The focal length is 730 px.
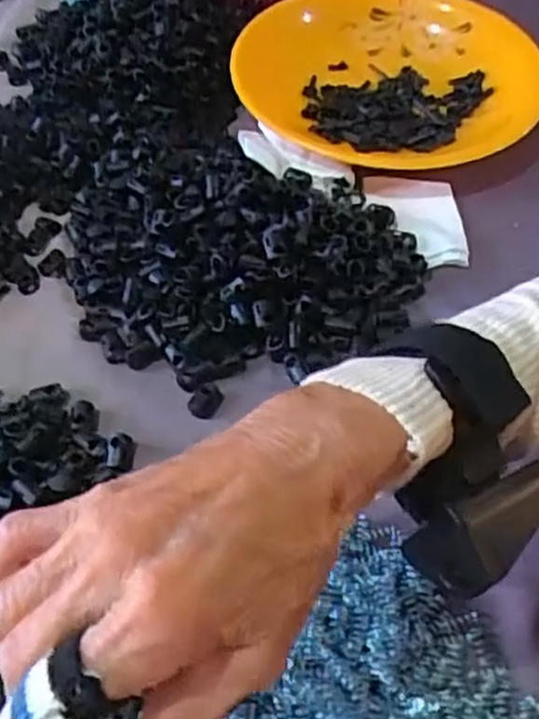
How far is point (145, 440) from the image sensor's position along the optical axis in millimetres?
426

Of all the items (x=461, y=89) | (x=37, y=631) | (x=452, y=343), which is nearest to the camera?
(x=37, y=631)

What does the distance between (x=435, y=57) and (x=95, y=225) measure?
0.341 m

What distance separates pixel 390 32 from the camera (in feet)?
2.124

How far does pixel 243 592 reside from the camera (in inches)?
8.26

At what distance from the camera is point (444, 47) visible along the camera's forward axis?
25.09 inches

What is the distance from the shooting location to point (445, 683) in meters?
0.338

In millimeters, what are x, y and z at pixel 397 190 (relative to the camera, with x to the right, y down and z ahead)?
(96, -126, 547)

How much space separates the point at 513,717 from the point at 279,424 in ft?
0.597

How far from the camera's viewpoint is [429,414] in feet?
0.849

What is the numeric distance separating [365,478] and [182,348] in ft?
0.754

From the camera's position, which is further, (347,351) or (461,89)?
(461,89)

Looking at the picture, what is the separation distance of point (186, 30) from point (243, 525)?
516 mm

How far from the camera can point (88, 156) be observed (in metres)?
0.551

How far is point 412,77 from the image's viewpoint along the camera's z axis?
62.1cm

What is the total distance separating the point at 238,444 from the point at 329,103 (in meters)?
0.422

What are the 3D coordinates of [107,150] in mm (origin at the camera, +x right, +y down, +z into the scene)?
(-125, -161, 549)

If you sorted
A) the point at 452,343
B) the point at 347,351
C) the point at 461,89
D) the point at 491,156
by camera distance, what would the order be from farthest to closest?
1. the point at 461,89
2. the point at 491,156
3. the point at 347,351
4. the point at 452,343

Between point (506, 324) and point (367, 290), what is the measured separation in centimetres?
17.0

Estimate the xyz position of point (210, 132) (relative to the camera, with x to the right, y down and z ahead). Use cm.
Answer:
(-4.6, -17.8, 56.2)

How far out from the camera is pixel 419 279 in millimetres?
482

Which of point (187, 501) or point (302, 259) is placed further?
point (302, 259)

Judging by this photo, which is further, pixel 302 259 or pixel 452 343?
pixel 302 259
